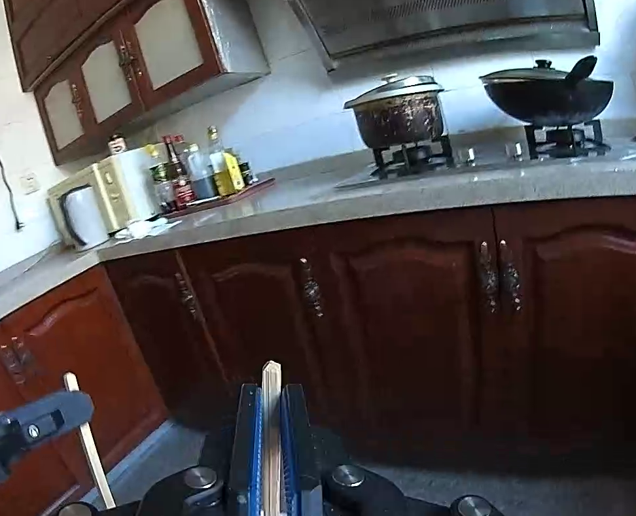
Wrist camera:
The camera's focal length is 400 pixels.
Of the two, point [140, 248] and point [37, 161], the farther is point [37, 161].
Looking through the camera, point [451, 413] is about 35 in away.
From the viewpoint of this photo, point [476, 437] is 35 in away.
